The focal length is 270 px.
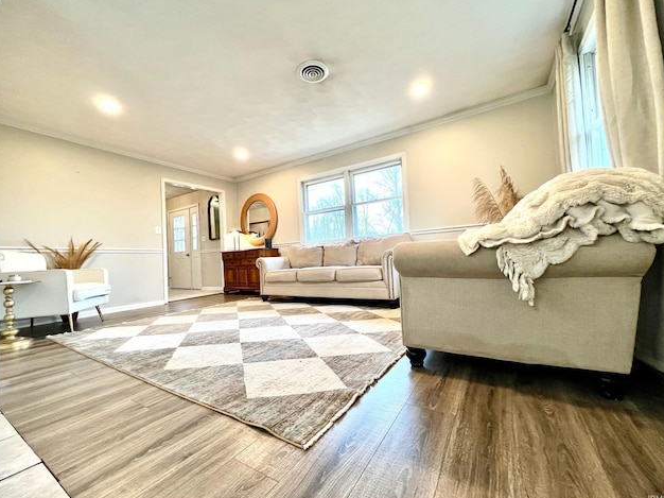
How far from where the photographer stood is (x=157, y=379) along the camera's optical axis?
1357 mm

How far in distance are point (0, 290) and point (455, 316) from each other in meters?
3.70

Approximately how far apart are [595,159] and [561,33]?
1.05 meters

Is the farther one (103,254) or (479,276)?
(103,254)

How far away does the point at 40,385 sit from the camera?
1.35 meters

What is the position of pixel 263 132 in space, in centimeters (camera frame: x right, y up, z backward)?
(-91, 156, -363)

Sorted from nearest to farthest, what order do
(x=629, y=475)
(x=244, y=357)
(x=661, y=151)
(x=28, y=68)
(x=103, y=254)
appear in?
(x=629, y=475) → (x=661, y=151) → (x=244, y=357) → (x=28, y=68) → (x=103, y=254)

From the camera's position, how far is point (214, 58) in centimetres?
227

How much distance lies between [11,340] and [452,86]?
4.66 m

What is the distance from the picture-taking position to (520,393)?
108cm

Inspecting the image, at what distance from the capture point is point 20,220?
309 cm

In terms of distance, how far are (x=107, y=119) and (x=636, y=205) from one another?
14.5ft

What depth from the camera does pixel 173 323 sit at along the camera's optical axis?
103 inches

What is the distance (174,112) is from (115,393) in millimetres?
2929

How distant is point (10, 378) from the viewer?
1.45 metres

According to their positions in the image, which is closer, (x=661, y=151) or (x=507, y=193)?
(x=661, y=151)

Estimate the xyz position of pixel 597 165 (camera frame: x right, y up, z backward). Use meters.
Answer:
(2.07, 0.65, -2.08)

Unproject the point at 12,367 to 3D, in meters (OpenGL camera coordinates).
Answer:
(-1.90, -0.71, -1.62)

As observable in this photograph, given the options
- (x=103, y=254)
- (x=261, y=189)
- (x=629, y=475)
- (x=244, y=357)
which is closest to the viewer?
(x=629, y=475)

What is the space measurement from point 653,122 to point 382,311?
2.20 meters

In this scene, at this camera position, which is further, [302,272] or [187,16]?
[302,272]

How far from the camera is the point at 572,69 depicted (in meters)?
2.12

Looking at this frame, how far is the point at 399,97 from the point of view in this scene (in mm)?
2973
